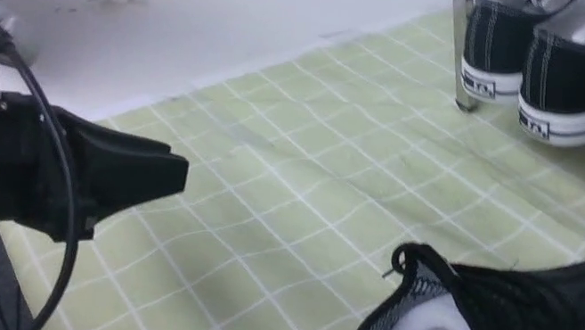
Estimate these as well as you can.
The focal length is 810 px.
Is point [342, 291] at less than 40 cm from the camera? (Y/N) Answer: N
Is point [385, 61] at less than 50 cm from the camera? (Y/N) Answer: N
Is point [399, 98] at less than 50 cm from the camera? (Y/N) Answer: N
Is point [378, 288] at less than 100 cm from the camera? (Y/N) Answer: Y
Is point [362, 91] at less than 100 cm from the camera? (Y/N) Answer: Y
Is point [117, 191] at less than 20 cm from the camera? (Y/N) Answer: N
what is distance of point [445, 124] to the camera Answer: 70.0 cm
